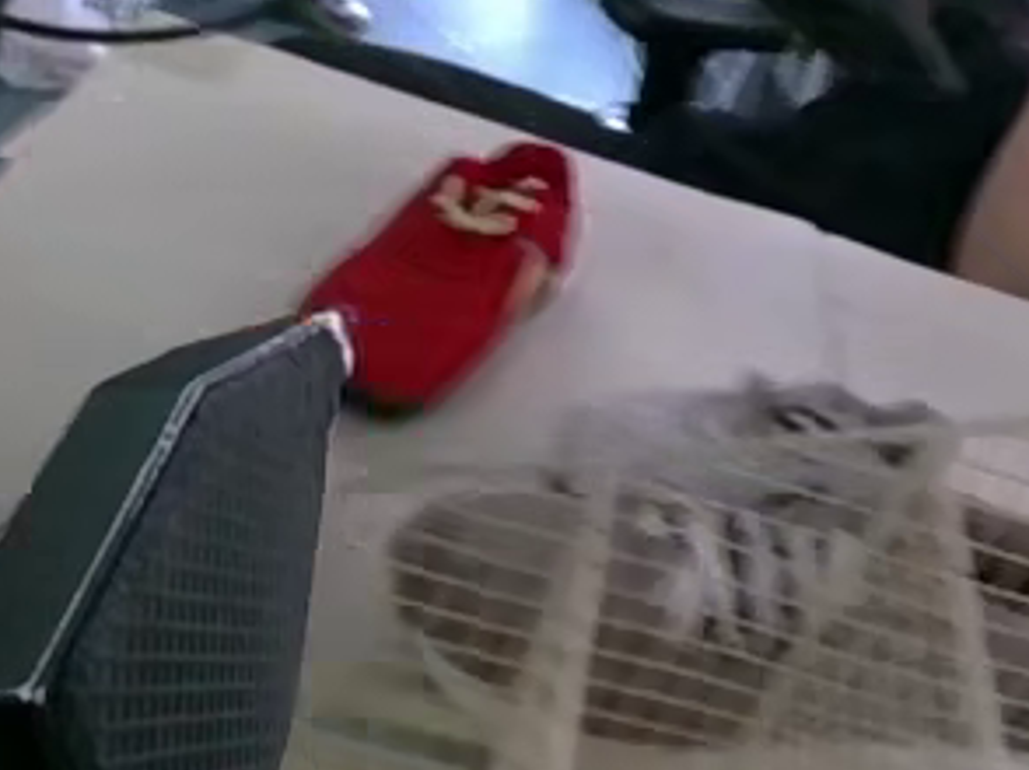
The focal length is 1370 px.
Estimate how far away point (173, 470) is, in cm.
7.3
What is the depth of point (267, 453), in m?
0.088
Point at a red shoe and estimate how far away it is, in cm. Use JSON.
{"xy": [467, 260], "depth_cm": 58.6}
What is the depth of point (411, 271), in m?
0.574
